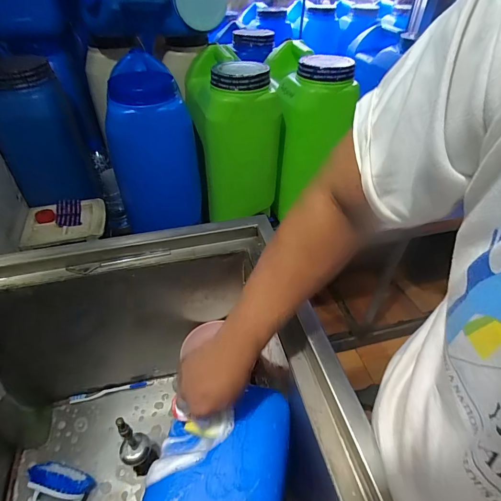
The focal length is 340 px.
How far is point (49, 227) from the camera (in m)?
0.751
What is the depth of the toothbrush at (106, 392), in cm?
79.9
